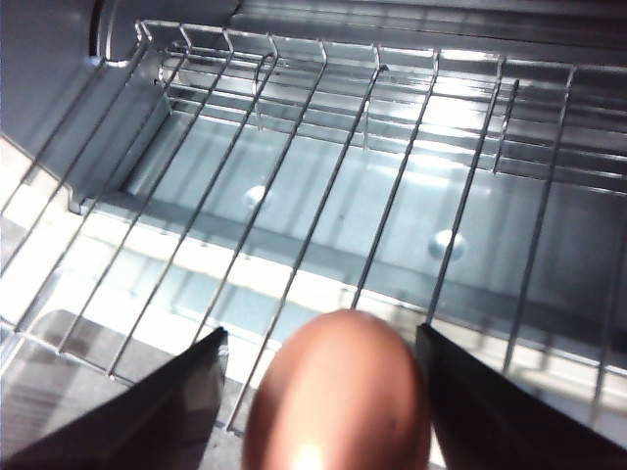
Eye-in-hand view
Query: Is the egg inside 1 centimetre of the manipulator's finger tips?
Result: nope
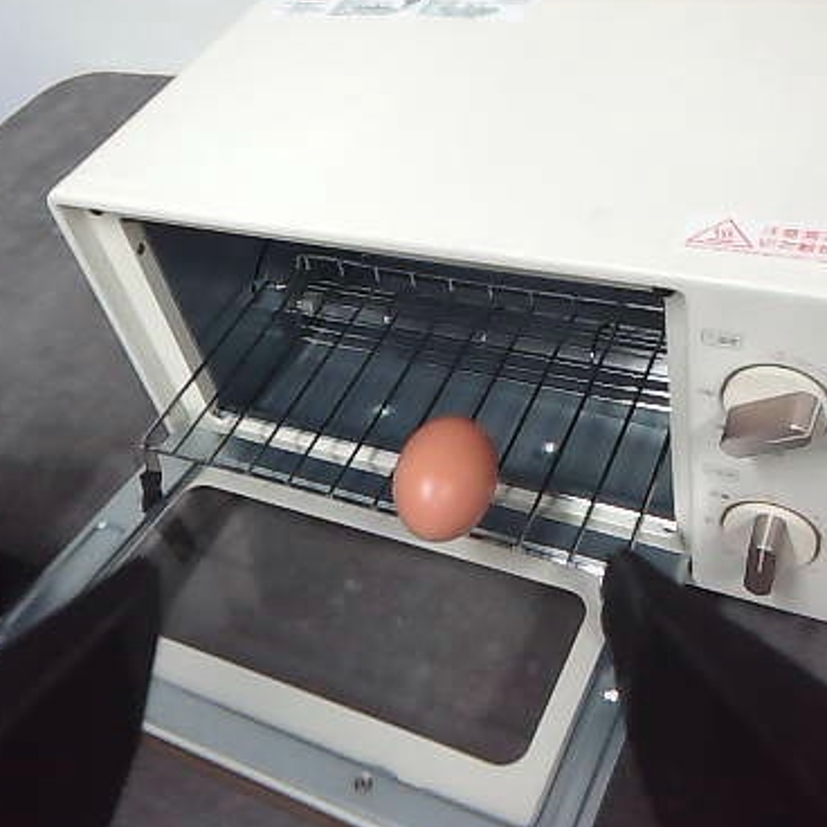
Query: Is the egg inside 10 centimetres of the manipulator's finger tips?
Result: nope
